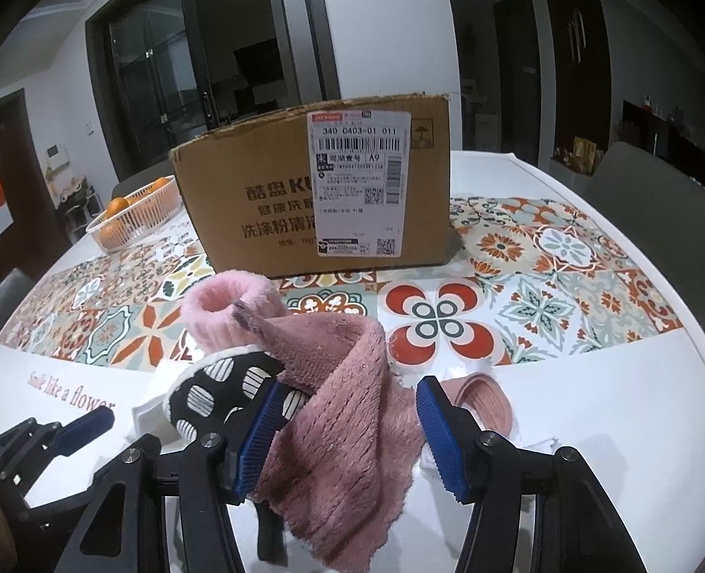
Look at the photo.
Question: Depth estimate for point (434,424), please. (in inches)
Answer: About 3 in from the camera.

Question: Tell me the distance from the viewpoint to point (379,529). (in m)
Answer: Depth: 0.10 m.

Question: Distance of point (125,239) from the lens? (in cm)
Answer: Looks like 46 cm.

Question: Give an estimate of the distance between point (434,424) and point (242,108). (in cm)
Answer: I'd say 409 cm.

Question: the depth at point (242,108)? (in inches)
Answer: That's 121 in.

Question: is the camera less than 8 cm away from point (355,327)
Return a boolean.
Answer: false

